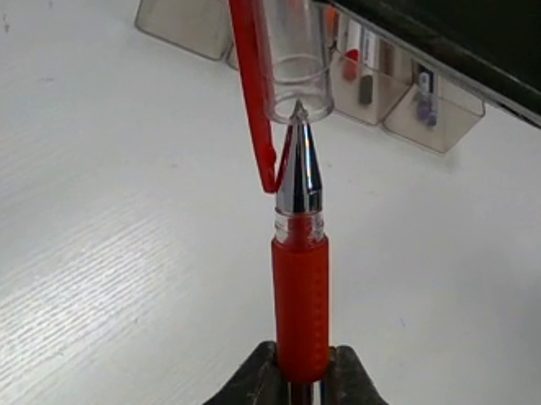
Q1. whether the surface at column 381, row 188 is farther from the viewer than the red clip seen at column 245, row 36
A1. yep

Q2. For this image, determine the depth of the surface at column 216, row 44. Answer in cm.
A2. 56 cm

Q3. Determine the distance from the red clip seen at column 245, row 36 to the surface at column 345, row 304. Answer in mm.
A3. 402 mm

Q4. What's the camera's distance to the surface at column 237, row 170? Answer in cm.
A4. 52 cm

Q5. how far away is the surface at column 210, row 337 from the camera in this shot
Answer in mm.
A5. 428 mm

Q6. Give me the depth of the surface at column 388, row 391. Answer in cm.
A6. 46 cm

